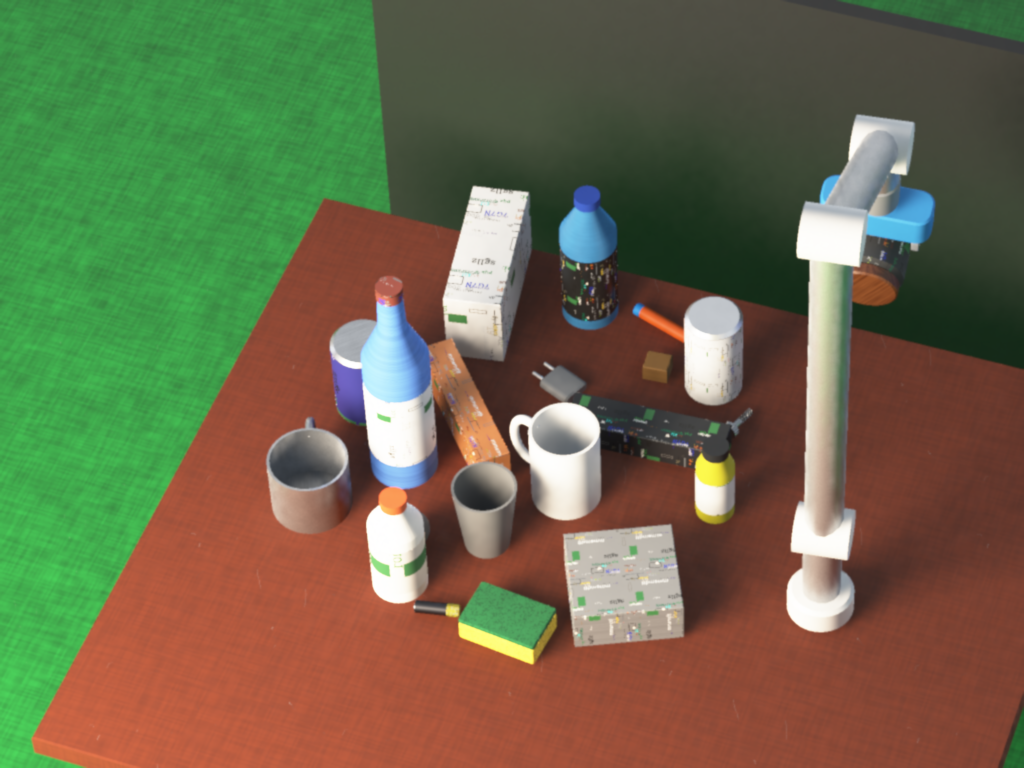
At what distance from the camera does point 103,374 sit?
5341 mm

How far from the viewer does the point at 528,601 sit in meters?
4.130

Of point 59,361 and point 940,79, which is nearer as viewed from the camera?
point 940,79

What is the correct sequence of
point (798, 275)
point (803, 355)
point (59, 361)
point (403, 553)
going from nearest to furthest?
point (403, 553) < point (803, 355) < point (798, 275) < point (59, 361)

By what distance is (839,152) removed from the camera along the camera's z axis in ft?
14.811

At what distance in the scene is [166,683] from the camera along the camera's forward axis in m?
4.115

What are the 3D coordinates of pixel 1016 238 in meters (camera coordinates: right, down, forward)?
(0.604, -0.174, 4.516)

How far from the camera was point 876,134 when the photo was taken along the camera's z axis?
3.908 meters

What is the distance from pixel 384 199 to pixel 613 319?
116.7cm

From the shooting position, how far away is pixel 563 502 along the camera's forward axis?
4.220 meters

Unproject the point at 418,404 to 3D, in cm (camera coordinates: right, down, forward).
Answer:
(-10.4, 2.3, 418.2)

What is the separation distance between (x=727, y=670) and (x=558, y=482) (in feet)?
0.945

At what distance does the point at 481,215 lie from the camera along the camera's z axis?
441.9cm

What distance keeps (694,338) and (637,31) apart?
0.431 metres

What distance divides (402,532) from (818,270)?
651 millimetres

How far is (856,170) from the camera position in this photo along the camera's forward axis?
3785 millimetres

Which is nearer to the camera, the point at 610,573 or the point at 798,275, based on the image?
the point at 610,573

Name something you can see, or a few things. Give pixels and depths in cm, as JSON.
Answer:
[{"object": "box", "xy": [651, 430], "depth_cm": 427.7}, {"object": "sponge", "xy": [507, 622], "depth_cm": 411.3}]
